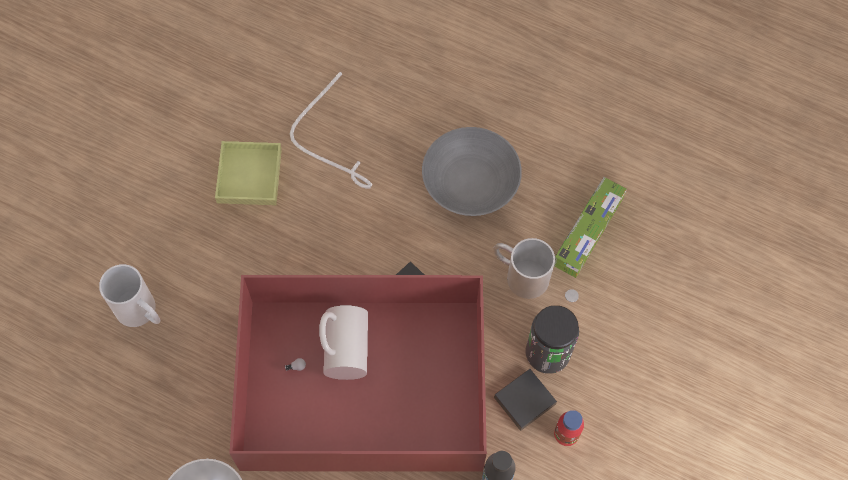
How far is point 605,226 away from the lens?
2.125 metres

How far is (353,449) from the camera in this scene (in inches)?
77.83

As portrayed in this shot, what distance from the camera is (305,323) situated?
6.777 ft

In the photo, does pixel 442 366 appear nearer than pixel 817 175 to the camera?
Yes

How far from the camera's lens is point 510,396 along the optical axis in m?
1.997

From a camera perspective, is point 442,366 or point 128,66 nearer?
point 442,366

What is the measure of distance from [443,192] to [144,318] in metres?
0.572

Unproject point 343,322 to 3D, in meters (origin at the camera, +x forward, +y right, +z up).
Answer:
(1.990, -0.134, -0.138)

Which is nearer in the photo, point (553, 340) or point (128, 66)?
point (553, 340)

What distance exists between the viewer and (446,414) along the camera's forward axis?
2002 millimetres

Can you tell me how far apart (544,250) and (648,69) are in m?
0.470

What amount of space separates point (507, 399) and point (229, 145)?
693 mm

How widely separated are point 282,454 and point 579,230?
0.653 meters

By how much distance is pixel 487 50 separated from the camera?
2297 millimetres

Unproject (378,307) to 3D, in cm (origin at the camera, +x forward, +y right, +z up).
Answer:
(207.9, -7.9, -11.8)

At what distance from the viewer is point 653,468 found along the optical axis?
6.466ft

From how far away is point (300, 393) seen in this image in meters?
2.015

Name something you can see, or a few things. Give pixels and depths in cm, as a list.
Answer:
- mug (122, 290): 207.1 cm
